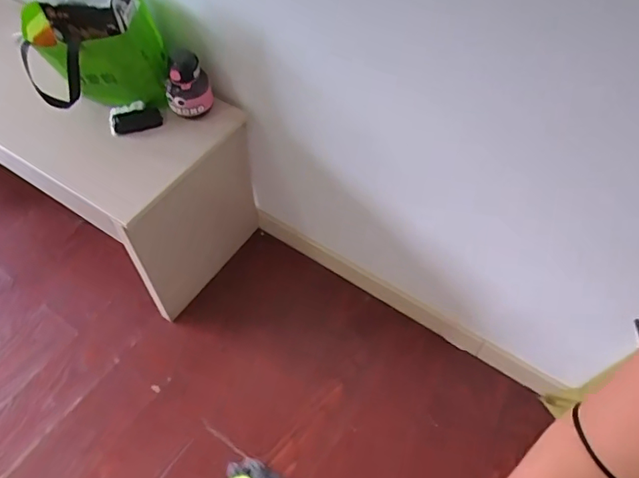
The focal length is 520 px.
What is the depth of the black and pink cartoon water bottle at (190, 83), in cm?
123.4
